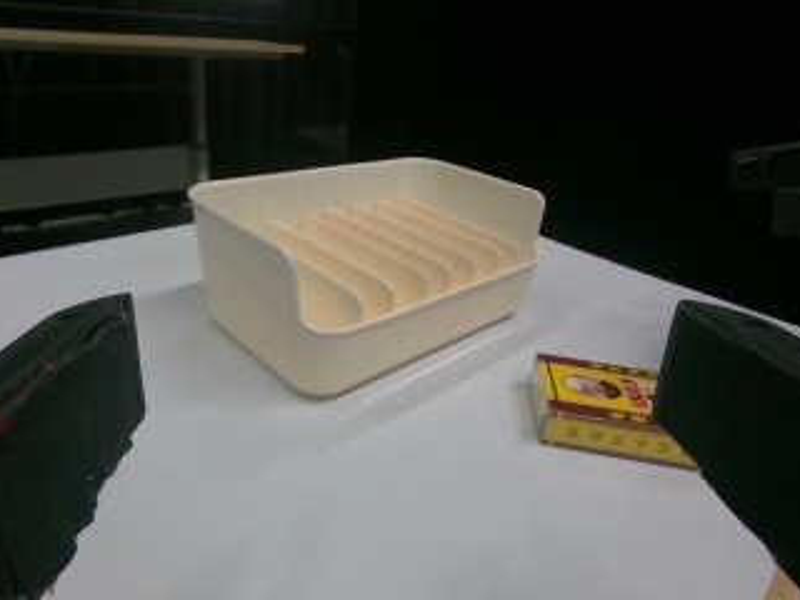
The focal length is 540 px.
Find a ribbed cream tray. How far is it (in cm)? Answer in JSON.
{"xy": [368, 256], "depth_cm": 35.6}
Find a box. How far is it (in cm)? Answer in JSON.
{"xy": [591, 396], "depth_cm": 29.8}
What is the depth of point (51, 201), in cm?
167.4
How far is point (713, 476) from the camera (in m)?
0.08
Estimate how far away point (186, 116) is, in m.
2.02
